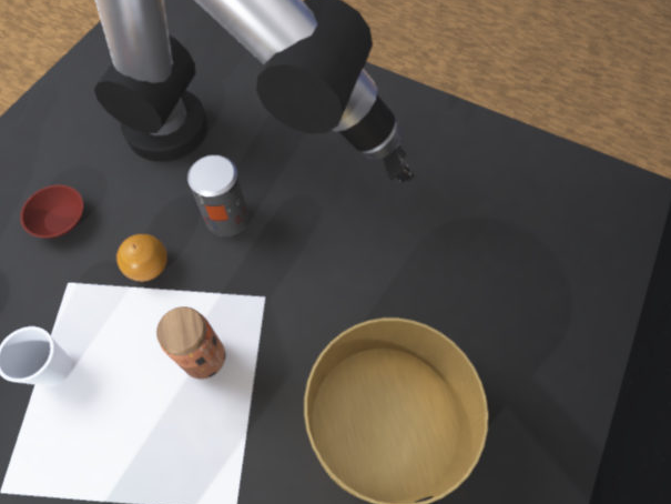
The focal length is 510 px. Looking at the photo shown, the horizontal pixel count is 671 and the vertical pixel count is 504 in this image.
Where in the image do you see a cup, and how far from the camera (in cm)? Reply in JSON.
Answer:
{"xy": [31, 358], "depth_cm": 66.9}

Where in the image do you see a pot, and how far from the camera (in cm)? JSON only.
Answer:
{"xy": [396, 414], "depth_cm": 66.4}

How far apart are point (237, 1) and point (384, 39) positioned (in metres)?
1.671

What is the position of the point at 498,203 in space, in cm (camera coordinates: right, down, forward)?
(25.7, -7.6, 81.2)

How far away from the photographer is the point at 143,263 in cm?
69.6

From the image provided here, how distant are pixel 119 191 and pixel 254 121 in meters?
0.250

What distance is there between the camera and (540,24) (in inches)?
82.80

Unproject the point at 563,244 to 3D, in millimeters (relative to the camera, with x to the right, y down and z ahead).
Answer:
(346, -11, 782)

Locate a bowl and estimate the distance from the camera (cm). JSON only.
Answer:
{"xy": [52, 211], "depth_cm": 78.7}

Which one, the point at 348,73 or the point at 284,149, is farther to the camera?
the point at 284,149

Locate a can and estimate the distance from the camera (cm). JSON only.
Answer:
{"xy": [219, 194], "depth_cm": 67.2}

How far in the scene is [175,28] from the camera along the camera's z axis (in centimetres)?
97.3

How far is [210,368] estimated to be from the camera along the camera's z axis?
0.648m

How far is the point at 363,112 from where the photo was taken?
612 millimetres

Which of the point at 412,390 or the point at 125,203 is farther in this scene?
the point at 125,203

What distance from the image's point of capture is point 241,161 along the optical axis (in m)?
0.839

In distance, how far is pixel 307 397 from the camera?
0.569 metres

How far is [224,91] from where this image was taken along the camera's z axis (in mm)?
905

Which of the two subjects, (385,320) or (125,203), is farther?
(125,203)

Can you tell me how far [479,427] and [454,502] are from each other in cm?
12.3

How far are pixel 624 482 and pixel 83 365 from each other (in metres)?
0.677
